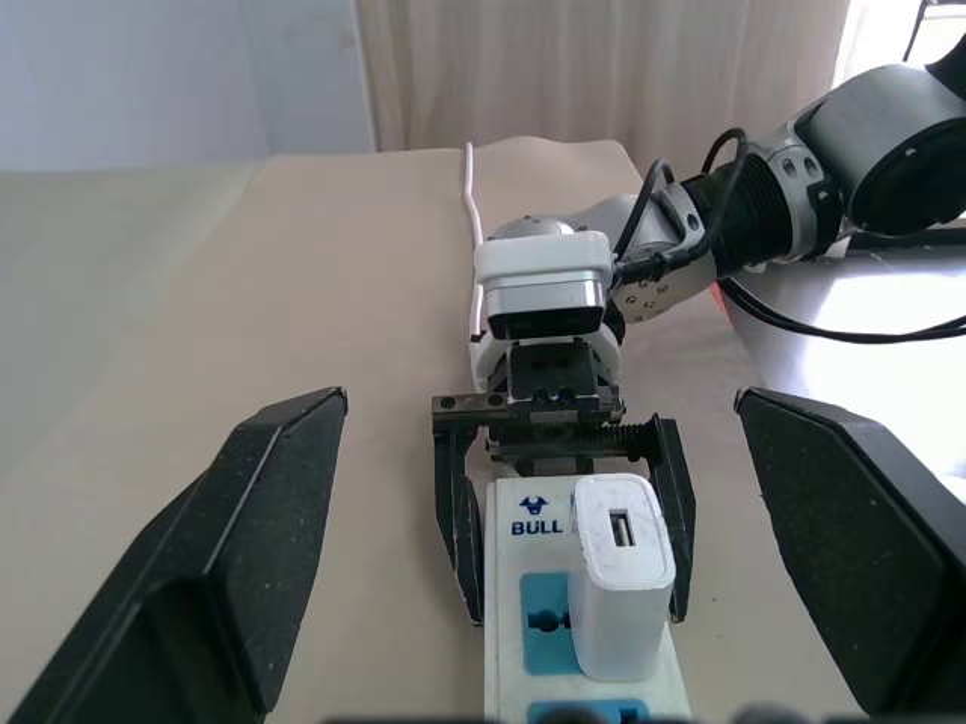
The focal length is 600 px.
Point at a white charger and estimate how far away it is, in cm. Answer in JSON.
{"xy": [619, 593], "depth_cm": 15.6}
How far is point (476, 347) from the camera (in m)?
0.286
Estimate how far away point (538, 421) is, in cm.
24.5
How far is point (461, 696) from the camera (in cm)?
20.6
